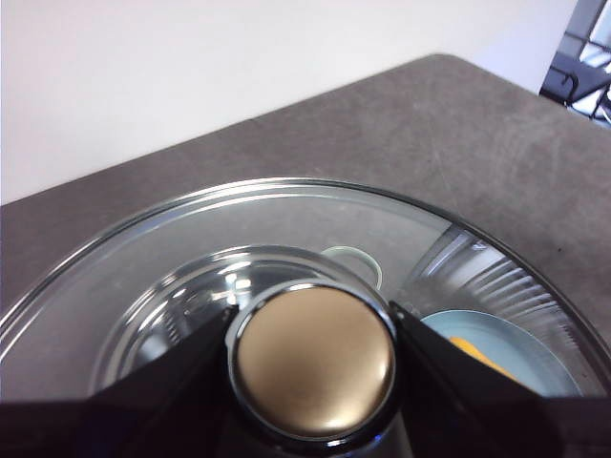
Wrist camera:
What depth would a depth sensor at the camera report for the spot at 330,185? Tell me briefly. 20 cm from the camera.
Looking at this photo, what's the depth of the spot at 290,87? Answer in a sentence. The spot at 290,87 sits about 84 cm away.
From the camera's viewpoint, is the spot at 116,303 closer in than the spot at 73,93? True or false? true
